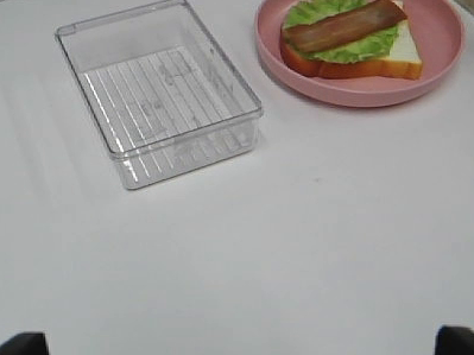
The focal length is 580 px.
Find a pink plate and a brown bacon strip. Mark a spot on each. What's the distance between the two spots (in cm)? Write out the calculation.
Pink plate: pixel (436, 25), depth ≈ 61.0 cm
Brown bacon strip: pixel (346, 27), depth ≈ 58.4 cm
Offset across the image ≈ 9.8 cm
Depth offset = 61.0 − 58.4 = 2.6 cm
Straight-line distance = √(offset across the image² + depth offset²) = √(9.8² + 2.6²) = 10.1 cm
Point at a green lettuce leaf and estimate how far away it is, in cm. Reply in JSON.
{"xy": [322, 5], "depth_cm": 61.7}
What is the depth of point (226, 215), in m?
0.477
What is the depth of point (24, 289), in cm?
43.4
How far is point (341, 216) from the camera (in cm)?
47.5
